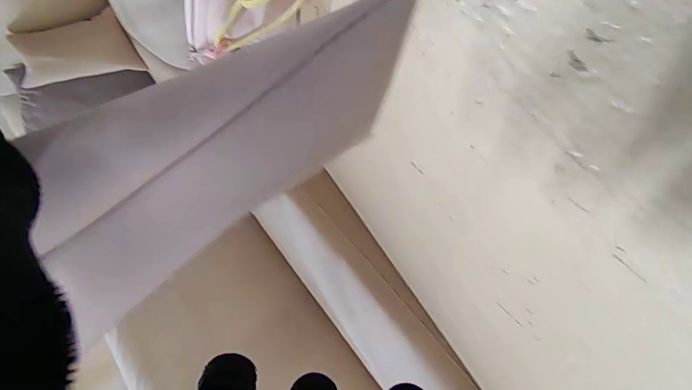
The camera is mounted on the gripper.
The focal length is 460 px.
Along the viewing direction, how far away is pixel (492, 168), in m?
Roughly 0.280 m.

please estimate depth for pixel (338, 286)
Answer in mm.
I'd estimate 484 mm.

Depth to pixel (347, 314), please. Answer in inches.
Maybe 18.5 in.

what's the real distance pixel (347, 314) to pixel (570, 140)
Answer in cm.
Straight line: 31.1 cm.

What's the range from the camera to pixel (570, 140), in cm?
It's roughly 21.6 cm from the lens.

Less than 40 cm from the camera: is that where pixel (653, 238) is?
yes

